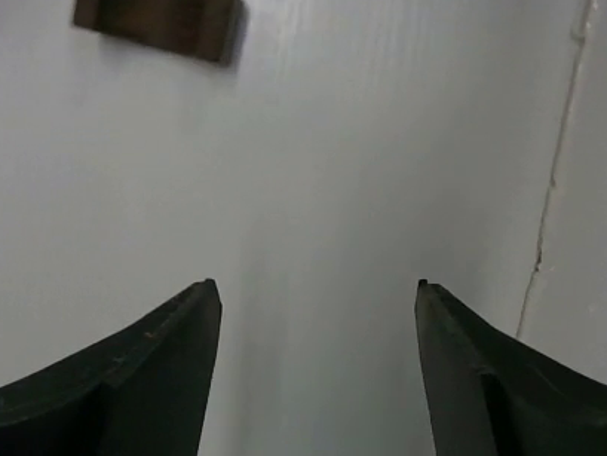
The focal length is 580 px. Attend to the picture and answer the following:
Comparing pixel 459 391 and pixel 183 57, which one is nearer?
pixel 459 391

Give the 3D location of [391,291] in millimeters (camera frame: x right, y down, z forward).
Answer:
(42, 31, 278)

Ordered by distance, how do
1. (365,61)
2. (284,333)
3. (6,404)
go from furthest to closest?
(284,333)
(365,61)
(6,404)

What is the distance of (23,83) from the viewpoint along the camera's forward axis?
264mm

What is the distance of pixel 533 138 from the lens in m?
0.259

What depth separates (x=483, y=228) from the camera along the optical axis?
0.269 metres

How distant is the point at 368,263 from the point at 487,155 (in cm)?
7.5

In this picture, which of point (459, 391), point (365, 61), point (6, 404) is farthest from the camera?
point (365, 61)

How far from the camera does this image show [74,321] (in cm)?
28.8

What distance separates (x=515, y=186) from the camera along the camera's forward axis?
26.4 centimetres

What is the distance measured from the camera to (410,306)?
0.280 metres

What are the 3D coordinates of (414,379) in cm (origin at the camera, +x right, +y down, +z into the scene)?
(5.6, 7.6, 28.8)

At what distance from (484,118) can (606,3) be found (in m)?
0.070

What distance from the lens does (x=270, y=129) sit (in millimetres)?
264

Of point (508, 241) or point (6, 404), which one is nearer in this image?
point (6, 404)

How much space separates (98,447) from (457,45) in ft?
0.742

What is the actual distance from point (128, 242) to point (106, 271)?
1.8 cm

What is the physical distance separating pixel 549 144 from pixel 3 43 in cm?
24.7

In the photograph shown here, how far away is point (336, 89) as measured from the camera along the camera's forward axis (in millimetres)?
259

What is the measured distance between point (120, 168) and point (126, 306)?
67 mm

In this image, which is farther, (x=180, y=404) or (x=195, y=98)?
(x=195, y=98)

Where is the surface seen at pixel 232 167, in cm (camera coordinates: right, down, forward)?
(-3.2, -2.8, 26.9)

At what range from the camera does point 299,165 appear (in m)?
0.267
